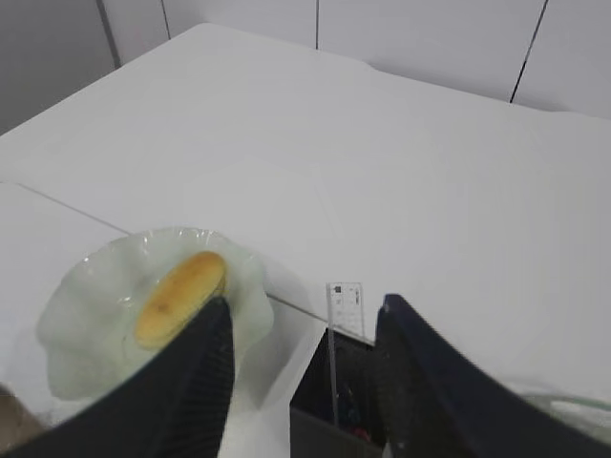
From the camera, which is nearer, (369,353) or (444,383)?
(444,383)

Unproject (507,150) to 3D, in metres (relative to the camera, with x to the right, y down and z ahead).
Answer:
(0.313, -0.094, 0.738)

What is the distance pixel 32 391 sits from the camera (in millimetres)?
451

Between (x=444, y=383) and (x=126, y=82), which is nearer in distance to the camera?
(x=444, y=383)

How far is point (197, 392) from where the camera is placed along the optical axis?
0.09 metres

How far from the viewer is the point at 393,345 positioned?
0.329ft

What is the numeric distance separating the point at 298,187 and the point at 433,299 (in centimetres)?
24.9

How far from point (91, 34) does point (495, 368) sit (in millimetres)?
1197

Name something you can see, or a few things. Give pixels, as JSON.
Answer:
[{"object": "pen holder", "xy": [330, 415]}]

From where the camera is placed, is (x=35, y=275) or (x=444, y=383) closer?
(x=444, y=383)

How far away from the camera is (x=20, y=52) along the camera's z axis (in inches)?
42.19

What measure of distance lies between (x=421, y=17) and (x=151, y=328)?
695 mm

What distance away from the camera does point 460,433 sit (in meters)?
0.06

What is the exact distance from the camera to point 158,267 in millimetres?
528

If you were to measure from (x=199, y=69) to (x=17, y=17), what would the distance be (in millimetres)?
455

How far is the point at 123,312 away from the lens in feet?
1.66

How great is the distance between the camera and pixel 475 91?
874mm

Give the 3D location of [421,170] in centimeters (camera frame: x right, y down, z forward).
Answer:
(17.1, -6.0, 70.2)
